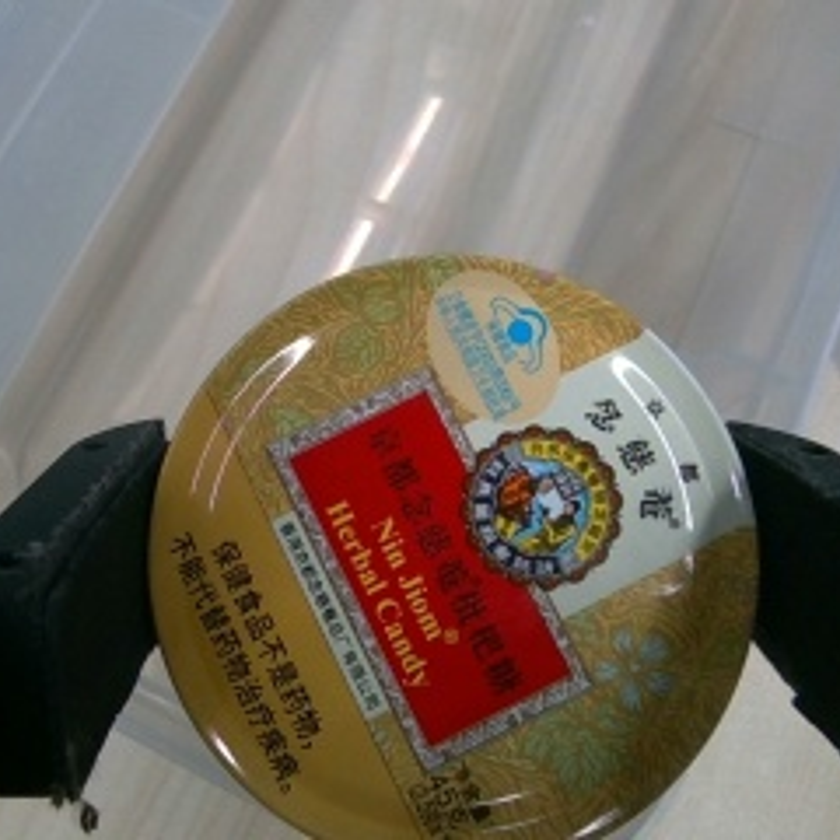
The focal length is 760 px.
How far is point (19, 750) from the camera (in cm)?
6.8
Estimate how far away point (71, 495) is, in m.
0.078
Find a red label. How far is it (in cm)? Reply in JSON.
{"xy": [470, 649], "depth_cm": 8.0}
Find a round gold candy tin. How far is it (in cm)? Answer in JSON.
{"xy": [453, 568], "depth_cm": 8.1}
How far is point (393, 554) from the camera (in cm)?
8.1
